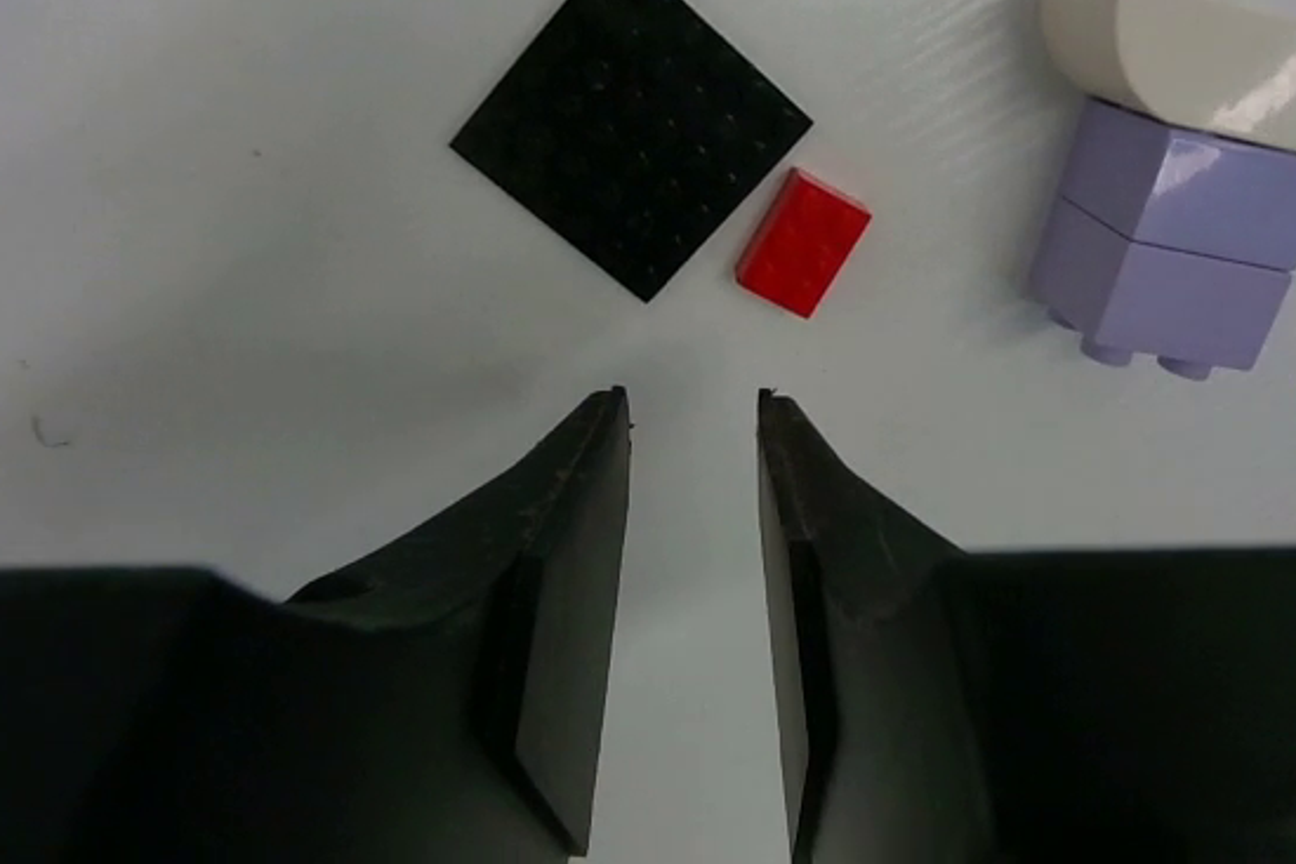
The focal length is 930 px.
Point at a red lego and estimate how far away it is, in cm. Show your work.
Pixel: (809, 229)
Endpoints: (771, 299), (834, 188)
Apparent size = √((834 − 771)² + (299 − 188)²) = 128 px
Actual size ≈ 2.5 cm
Distance from the camera = focal length × actual size / apparent size = 930 × 2.5 / 128 = 18.2 cm
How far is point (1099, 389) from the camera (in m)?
0.199
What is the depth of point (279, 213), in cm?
17.3
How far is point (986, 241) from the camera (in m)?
0.185
